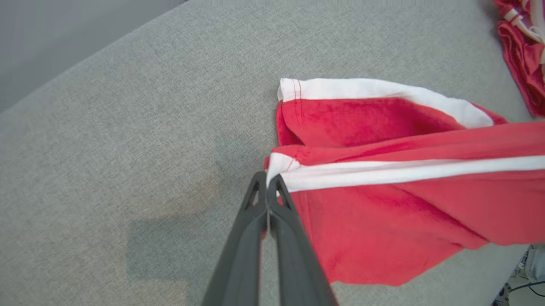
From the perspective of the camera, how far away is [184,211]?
0.172 meters

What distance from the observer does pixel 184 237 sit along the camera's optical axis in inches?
6.68

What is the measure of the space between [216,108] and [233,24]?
0.092 m

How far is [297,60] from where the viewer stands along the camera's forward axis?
21.0 centimetres

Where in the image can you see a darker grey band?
(67, 54)

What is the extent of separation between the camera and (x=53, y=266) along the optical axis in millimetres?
150

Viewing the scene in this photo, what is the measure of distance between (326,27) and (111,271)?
0.304 m

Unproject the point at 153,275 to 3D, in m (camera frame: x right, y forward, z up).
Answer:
(-0.095, 0.162, -0.091)

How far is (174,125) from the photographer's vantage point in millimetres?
180

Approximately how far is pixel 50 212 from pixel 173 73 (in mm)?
151

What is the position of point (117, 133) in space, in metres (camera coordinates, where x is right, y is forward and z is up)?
(-0.130, 0.172, 0.024)

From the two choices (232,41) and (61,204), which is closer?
(61,204)

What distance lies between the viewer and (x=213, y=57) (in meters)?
0.196

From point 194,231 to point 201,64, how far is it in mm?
151

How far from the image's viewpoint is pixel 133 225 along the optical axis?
0.538 ft

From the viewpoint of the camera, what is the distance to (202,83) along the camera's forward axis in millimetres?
190
